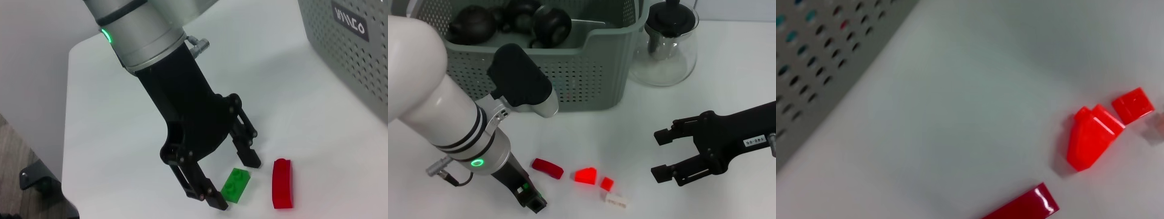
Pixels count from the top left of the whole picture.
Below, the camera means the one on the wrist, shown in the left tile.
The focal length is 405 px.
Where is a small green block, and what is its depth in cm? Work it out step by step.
Position in the image: (235, 183)
Edges: (227, 201), (243, 169)
Span in pixels = √((243 − 227)² + (201 − 169)²) = 36 px
Actual span ≈ 3.4 cm
Depth = focal length × actual span ÷ span in pixels = 405 × 3.4 ÷ 36 = 38.2 cm
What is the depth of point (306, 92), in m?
0.452
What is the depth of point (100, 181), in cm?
46.9
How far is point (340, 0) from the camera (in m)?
0.347
